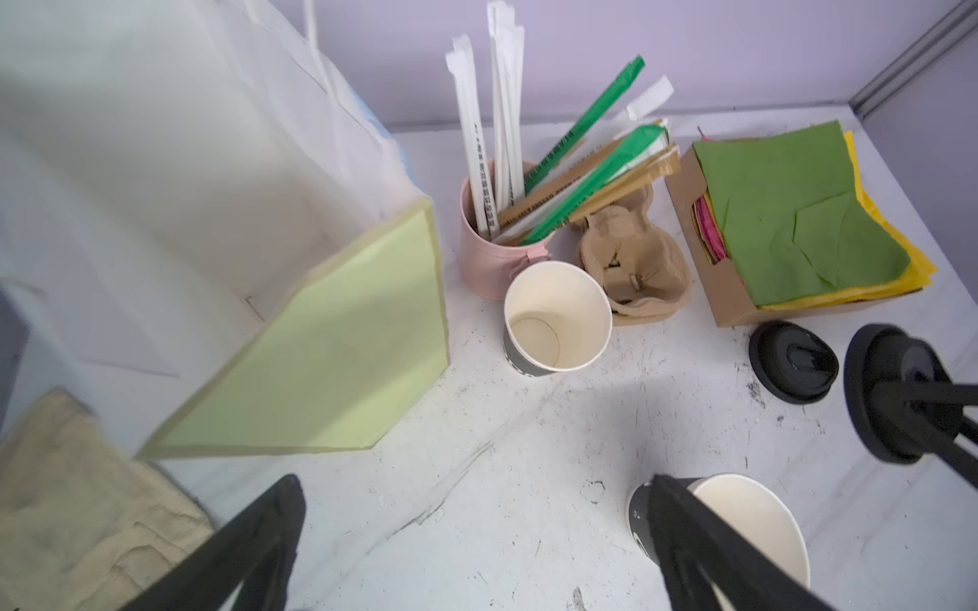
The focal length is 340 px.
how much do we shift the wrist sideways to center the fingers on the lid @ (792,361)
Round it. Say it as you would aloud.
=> Thirty-five centimetres right
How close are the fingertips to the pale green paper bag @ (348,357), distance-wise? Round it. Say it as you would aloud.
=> Nine centimetres
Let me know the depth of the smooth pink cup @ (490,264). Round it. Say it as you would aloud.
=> Thirty-two centimetres
